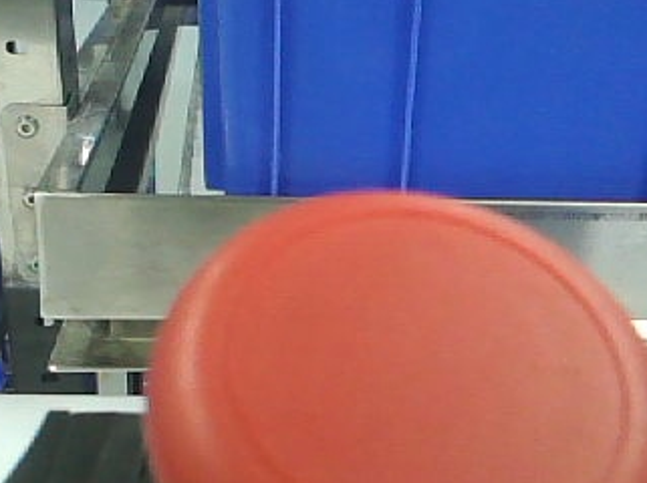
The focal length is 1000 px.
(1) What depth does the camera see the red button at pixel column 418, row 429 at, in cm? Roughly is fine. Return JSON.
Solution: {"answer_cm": 8}
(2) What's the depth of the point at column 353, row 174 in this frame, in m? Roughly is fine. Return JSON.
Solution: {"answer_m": 0.50}
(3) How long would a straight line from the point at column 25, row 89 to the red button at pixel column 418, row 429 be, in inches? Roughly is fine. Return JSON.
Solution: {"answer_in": 22}
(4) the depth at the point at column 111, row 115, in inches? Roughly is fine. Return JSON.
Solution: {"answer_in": 24}
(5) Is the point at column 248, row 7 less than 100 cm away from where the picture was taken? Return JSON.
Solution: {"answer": true}
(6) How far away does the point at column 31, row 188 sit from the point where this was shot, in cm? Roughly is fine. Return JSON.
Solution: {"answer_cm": 62}
